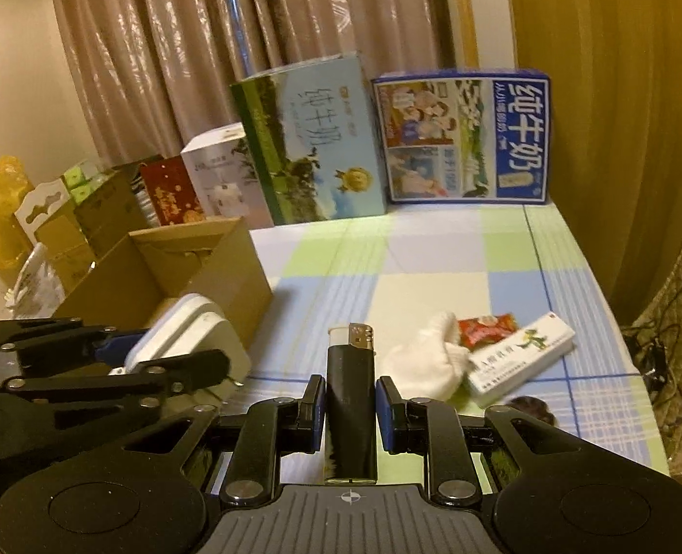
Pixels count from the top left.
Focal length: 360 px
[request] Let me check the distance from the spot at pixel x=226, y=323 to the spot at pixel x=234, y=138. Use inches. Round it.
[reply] The spot at pixel x=234, y=138 lies at a distance from the spot at pixel x=226, y=323 of about 18 inches.
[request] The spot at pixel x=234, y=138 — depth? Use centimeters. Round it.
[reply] The spot at pixel x=234, y=138 appears at a camera distance of 56 centimeters.
